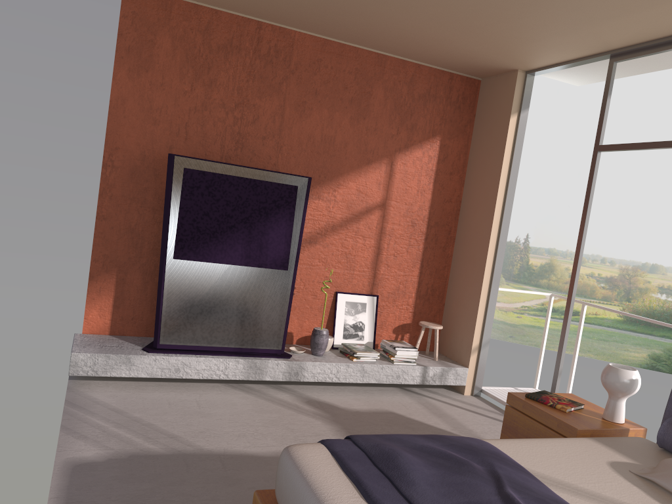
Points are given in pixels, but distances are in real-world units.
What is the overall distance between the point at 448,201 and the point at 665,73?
1825cm

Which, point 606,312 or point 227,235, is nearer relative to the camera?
point 227,235

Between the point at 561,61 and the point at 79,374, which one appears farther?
the point at 561,61

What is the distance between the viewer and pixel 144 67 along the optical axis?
4800mm

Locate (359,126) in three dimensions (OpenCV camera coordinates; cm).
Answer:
(23, -120, 557)

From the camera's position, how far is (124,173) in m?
4.84

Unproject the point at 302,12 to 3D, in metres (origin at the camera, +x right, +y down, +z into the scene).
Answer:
(-0.27, -1.96, 4.77)

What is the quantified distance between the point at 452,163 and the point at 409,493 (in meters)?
4.32

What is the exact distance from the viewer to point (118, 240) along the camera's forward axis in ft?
16.0

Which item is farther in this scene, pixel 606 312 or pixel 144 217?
pixel 606 312

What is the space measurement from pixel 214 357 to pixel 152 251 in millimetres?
1073

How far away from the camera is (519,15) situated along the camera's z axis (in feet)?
13.6

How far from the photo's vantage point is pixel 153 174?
4.93 metres

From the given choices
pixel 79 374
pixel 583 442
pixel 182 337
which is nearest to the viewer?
pixel 583 442

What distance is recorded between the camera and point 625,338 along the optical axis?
20666 millimetres

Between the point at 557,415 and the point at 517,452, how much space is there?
2.79 feet

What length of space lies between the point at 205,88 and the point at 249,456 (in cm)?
306

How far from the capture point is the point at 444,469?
2439 mm

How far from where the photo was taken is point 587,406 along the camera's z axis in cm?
385

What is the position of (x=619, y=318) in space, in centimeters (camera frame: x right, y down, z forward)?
(1007, 237, 2070)

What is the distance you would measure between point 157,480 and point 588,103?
21.3 m

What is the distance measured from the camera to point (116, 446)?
3.51 metres

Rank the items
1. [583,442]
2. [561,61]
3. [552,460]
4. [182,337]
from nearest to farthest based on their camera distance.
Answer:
1. [552,460]
2. [583,442]
3. [182,337]
4. [561,61]
